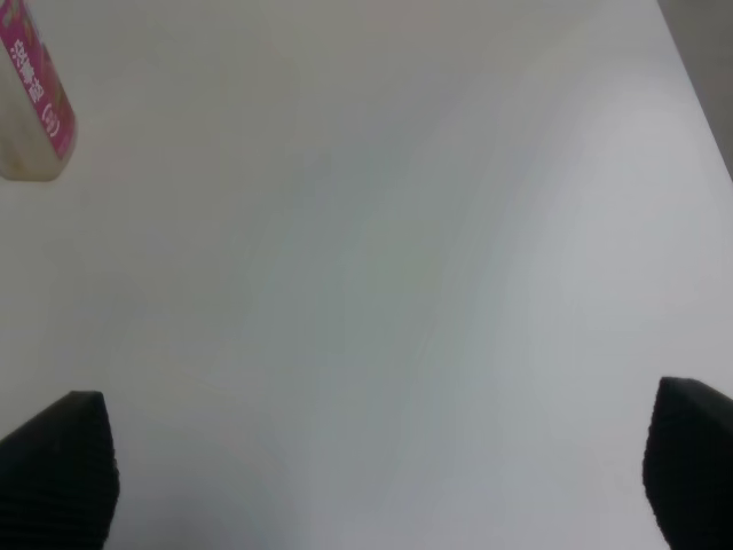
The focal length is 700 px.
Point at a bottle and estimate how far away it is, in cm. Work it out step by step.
Location: (37, 115)
Edges: (38, 32), (38, 180)
Size in the image = 180 - 32 = 148 px
Actual size ≈ 8.7 cm
Distance = focal length · actual size / size in the image = 700 · 8.7 / 148 = 41.1 cm
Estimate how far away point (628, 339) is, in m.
0.396
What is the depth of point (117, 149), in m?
0.455
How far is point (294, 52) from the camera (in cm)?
53.3
